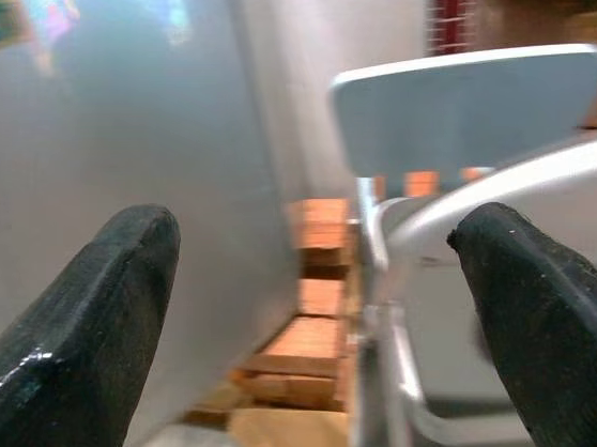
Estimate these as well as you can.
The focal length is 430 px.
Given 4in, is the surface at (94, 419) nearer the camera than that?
yes

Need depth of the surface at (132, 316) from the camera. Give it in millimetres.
73mm

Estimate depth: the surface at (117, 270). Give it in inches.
3in

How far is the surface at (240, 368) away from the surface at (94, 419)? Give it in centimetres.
79cm

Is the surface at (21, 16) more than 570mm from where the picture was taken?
no

